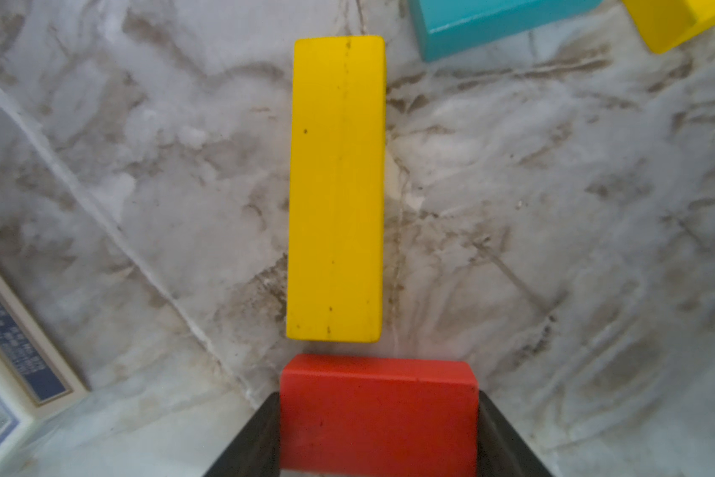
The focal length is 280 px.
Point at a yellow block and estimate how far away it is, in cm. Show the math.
Pixel: (339, 67)
Edges: (291, 187), (383, 189)
Apparent span = √((383 − 291)² + (189 − 187)²) = 92 px
Real span ≈ 3.0 cm
Depth = focal length × real span ÷ apparent span = 280 × 3.0 ÷ 92 = 9.1 cm
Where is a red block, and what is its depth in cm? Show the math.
Pixel: (376, 418)
Edges: (281, 414), (476, 423)
Apparent span = √((476 − 281)² + (423 − 414)²) = 195 px
Real span ≈ 5.8 cm
Depth = focal length × real span ÷ apparent span = 280 × 5.8 ÷ 195 = 8.3 cm
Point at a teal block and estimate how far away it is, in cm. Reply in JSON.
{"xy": [460, 21], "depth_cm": 8.7}
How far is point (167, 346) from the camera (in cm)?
10.9
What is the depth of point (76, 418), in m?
0.111
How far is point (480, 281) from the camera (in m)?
0.099
